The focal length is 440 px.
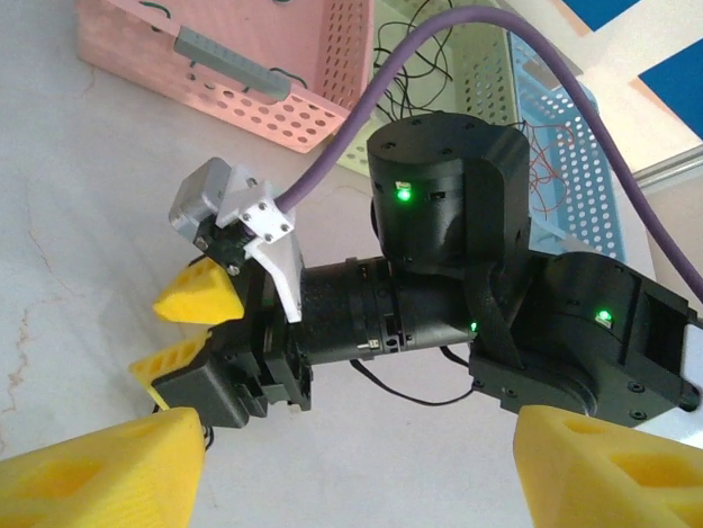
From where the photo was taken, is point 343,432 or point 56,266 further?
point 343,432

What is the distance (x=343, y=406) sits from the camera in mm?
364

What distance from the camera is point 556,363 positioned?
193mm

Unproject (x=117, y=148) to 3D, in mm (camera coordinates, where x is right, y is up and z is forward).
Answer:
(-169, 84, 318)

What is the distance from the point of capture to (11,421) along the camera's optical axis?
0.794ft

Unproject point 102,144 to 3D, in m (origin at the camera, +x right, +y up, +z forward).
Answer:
(-0.177, 0.085, 0.313)

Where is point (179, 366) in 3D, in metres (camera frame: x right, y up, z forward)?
(-0.087, -0.052, 0.222)

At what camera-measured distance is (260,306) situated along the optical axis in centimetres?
23.2

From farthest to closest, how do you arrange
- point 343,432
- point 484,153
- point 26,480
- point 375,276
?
point 343,432 → point 375,276 → point 484,153 → point 26,480

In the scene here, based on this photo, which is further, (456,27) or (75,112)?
(456,27)

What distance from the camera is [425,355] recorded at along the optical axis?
0.431 metres

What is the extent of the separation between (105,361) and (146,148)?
0.519 feet

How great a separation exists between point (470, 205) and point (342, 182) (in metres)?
0.259

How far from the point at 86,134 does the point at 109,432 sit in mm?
295

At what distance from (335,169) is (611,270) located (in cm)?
27.9

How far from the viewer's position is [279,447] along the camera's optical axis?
12.75 inches

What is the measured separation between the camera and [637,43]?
24.94 inches

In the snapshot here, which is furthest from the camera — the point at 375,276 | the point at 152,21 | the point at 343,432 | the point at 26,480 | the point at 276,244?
the point at 343,432

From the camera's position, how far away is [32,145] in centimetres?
28.6

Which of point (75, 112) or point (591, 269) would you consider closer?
point (591, 269)

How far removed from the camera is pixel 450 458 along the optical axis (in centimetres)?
41.3

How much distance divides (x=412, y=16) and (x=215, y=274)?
0.480 m

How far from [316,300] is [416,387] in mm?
217
